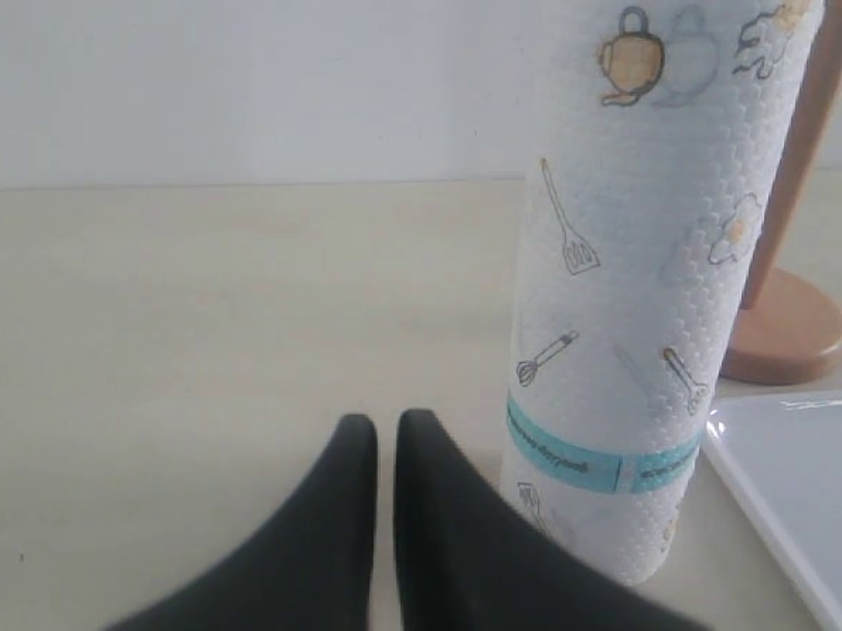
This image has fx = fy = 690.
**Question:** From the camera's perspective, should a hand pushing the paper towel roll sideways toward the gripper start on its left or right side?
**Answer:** right

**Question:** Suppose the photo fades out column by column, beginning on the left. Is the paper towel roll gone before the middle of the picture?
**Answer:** no

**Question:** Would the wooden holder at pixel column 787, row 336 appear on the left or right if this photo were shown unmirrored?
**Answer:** right

